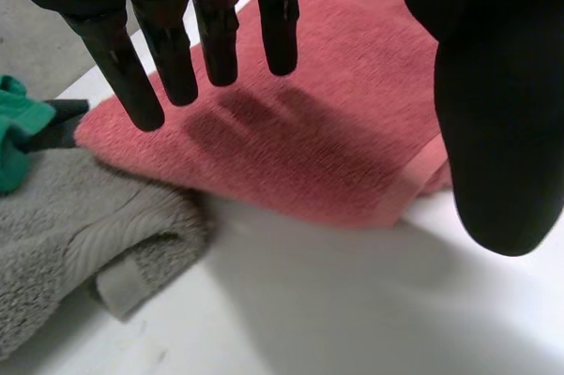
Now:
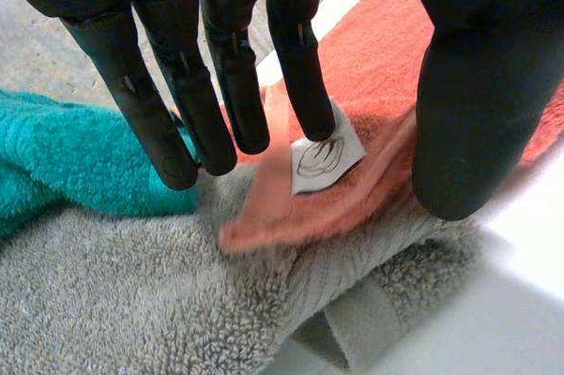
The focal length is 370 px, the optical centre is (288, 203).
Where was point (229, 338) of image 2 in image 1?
[19, 291]
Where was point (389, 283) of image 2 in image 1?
[139, 258]
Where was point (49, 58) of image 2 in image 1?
out of view
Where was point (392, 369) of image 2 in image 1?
[137, 312]
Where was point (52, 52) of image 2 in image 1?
out of view
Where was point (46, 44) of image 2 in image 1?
out of view
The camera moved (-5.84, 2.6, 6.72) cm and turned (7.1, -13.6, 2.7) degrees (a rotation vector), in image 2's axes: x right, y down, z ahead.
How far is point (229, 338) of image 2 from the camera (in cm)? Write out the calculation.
Match in image 1: (19, 291)
Lens distortion: small
Corrected for the turn = (19, 291) rotated by (-7.1, 13.6, -2.7) degrees = (133, 336)
Shift in x = 133 − 229 = -96 px
Pixels from centre = 133 − 288 = -155 px
Depth = (focal length × move right − pixels from centre × move ahead) ÷ shift = (370 × (-5.84) − (-155) × 6.72) ÷ (-96) = (-2160.8 − (-1041.6)) ÷ (-96) = -1119.2 ÷ (-96) = 11.7 cm
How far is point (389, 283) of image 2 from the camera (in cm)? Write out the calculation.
Match in image 1: (139, 258)
Lens distortion: small
Corrected for the turn = (139, 258) rotated by (-7.1, 13.6, -2.7) degrees = (235, 306)
Shift in x = 235 − 389 = -154 px
Pixels from centre = 235 − 288 = -53 px
Depth = (focal length × move right − pixels from centre × move ahead) ÷ shift = (370 × (-5.84) − (-53) × 6.72) ÷ (-154) = (-2160.8 − (-356.16)) ÷ (-154) = -1804.64 ÷ (-154) = 11.7 cm
